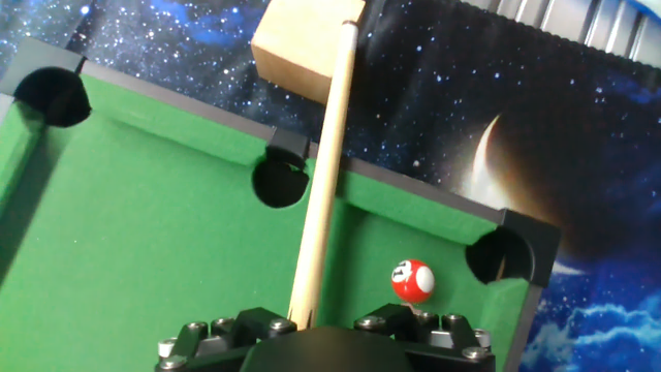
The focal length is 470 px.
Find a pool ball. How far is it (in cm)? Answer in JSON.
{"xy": [411, 279], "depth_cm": 26.9}
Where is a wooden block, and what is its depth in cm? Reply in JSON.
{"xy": [296, 34], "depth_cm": 30.5}
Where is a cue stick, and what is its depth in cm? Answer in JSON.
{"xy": [304, 304], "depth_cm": 25.6}
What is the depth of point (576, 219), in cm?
35.9
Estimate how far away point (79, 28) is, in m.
0.36
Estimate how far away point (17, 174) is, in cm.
27.5
